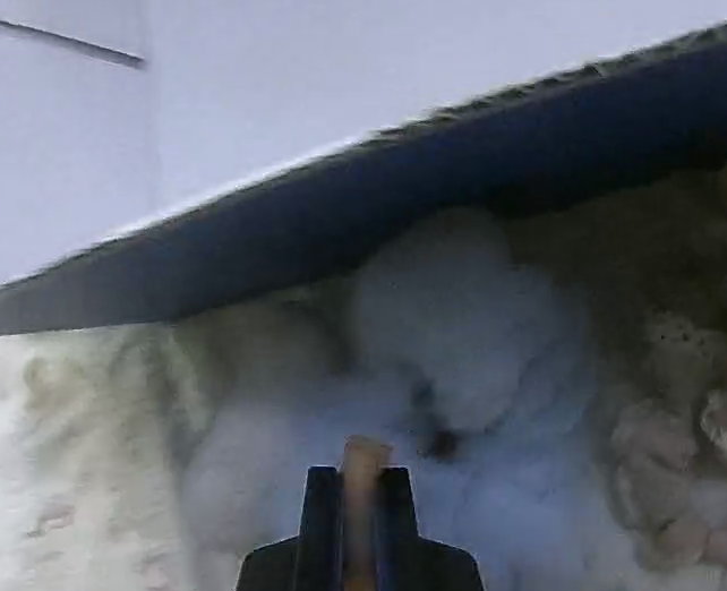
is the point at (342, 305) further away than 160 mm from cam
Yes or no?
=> Yes
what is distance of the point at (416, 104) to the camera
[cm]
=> About 20.5 cm.
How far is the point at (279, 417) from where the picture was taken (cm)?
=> It's roughly 20.2 cm from the lens.
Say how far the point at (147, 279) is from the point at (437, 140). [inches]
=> ~3.3 in
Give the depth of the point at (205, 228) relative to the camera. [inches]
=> 4.1 in, roughly.
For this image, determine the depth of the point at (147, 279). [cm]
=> Somewhere near 14.1 cm.
